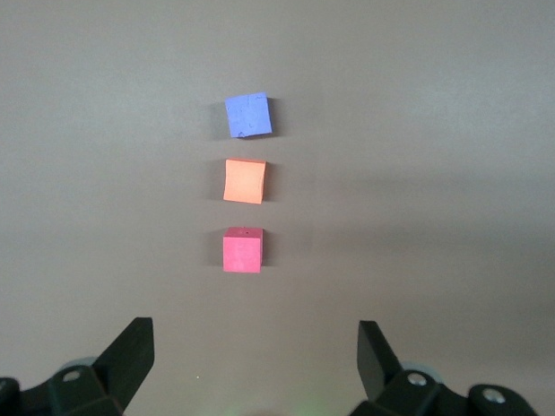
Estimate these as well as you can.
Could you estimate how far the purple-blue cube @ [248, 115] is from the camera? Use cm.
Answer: 51.6 centimeters.
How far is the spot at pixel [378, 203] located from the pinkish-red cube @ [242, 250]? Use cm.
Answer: 24.5 centimeters.
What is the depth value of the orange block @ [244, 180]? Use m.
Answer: 0.539 meters.
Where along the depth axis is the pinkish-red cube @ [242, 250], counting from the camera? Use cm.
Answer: 55.8 centimeters.
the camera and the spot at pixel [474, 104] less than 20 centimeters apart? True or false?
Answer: False.
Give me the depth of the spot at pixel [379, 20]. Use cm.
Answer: 53.9 centimeters.
